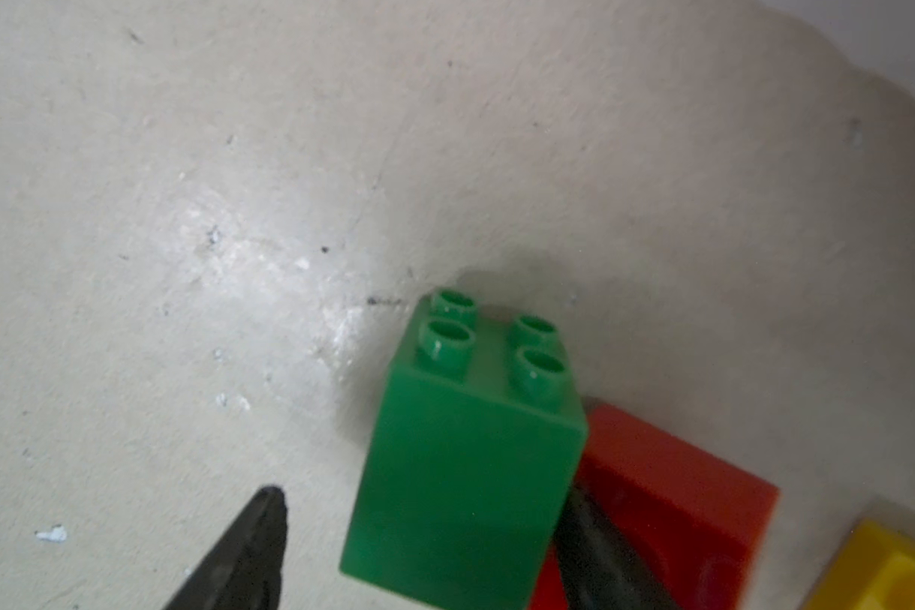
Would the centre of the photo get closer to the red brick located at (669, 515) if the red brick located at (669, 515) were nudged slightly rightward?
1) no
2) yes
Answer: 1)
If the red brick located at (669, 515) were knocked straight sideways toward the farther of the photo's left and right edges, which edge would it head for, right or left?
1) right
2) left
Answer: 2)
